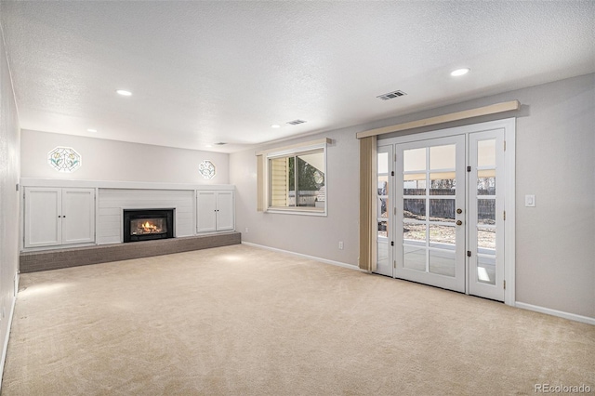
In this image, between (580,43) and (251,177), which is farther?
(251,177)

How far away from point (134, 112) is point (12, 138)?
1422 millimetres

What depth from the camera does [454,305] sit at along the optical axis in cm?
349

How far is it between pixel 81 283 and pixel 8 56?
2.98m

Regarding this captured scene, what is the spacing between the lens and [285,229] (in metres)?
6.52

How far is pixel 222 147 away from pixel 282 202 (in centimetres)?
203

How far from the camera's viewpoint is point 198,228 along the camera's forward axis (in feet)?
23.9

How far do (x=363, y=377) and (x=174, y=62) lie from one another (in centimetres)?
302

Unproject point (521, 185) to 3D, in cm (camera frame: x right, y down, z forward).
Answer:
(250, -14, 343)

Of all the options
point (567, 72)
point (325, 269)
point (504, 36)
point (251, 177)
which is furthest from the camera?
point (251, 177)

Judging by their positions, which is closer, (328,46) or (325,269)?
(328,46)

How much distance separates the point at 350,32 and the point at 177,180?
243 inches

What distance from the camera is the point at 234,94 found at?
3635 mm

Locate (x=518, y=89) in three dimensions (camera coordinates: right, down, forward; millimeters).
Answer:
(2488, -1220, 3447)

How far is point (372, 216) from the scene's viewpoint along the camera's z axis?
15.8 ft

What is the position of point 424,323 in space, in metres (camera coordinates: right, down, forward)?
(1.24, 1.23, 2.98)

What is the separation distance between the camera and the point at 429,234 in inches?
166

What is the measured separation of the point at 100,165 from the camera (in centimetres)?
629

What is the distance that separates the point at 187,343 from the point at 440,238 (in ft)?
10.8

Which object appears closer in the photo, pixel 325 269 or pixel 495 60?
pixel 495 60

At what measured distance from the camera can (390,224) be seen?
4645 mm

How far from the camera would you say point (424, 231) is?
426 centimetres

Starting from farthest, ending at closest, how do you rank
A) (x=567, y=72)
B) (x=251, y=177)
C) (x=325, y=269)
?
(x=251, y=177) → (x=325, y=269) → (x=567, y=72)
